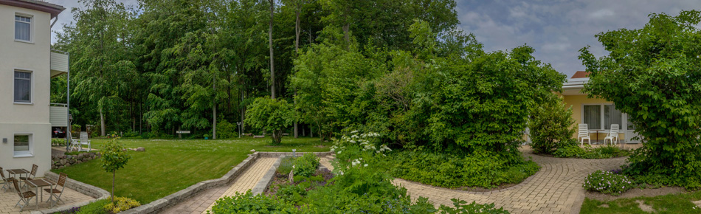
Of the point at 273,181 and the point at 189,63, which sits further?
the point at 189,63

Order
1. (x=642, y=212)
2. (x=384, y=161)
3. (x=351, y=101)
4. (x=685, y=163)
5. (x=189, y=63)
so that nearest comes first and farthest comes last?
1. (x=642, y=212)
2. (x=685, y=163)
3. (x=384, y=161)
4. (x=351, y=101)
5. (x=189, y=63)

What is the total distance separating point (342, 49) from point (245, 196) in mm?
21198

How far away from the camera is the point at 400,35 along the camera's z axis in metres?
33.3

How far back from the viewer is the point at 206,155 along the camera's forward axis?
56.3 ft

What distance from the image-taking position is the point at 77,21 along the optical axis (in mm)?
32219

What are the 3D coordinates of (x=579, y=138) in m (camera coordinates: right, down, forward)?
(10.53, 1.44, 18.38)

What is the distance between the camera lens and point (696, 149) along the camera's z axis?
8.73m

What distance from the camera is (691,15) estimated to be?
9609 mm

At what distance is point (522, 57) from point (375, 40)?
71.6ft

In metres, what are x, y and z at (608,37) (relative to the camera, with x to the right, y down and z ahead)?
(6.44, -1.74, 9.98)

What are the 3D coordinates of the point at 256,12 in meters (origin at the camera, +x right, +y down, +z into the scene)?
(-7.74, -7.74, 32.91)

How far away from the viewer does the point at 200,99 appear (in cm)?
3130

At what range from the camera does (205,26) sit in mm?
34344

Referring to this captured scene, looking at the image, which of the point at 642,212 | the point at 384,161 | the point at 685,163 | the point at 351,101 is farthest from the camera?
the point at 351,101

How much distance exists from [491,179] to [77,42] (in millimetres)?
37430

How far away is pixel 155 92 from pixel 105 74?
421 cm

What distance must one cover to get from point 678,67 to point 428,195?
19.1 feet

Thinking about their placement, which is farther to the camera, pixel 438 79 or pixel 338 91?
pixel 338 91

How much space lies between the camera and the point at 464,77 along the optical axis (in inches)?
421

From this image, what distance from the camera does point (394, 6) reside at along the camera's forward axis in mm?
33906

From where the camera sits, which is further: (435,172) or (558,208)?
(435,172)

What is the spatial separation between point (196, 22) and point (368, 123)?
2496cm
